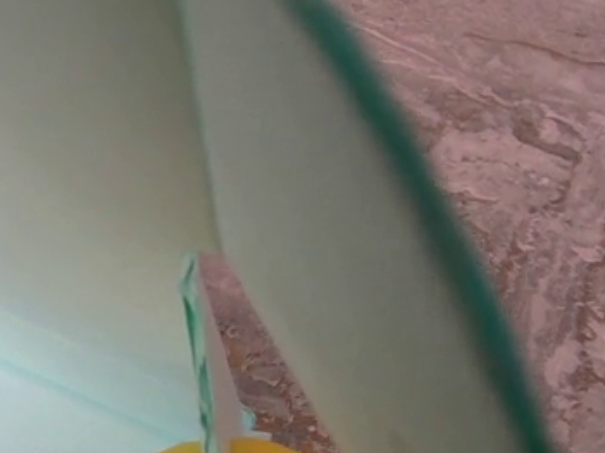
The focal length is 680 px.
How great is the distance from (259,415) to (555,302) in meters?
0.102

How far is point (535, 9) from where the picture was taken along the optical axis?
294 millimetres

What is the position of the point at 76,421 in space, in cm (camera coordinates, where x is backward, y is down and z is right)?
(-17.4, 5.2, -6.0)

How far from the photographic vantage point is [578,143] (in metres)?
0.259

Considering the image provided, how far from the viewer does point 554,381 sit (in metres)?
0.210

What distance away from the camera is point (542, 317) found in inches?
8.68

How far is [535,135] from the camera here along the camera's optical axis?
25.8 cm

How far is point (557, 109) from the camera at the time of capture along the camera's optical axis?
26.6 centimetres

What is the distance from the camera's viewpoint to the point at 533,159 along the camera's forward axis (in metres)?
0.252

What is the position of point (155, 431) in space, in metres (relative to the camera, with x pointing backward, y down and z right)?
(-0.173, 0.054, -0.038)

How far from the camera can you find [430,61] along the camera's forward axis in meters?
0.271

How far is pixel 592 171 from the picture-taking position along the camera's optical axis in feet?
0.830

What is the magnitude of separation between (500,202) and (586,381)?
6.4cm

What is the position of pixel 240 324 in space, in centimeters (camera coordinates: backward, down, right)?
(-20.5, 3.0, -1.9)
